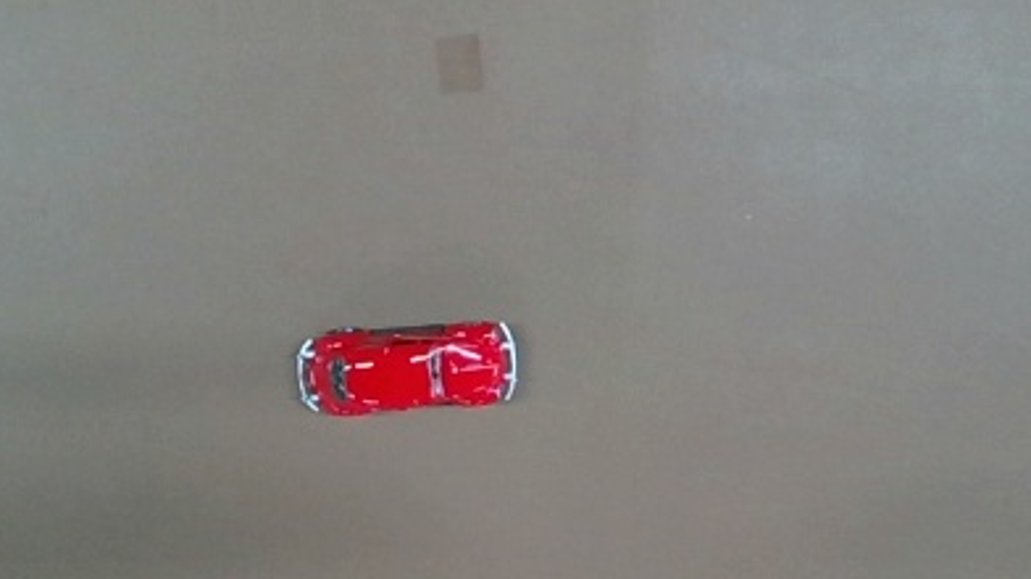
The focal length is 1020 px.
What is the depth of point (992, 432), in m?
0.590
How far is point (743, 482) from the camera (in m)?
0.585
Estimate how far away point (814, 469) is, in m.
0.587
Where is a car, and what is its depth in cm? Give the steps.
Pixel: (445, 364)
Opposite edges: (299, 373), (517, 363)
Apparent size = √((517 - 299)² + (373 - 363)²) = 218 px
Real size ≈ 11.8 cm
Depth = focal length × real size / apparent size = 1020 × 11.8 / 218 = 55.2 cm
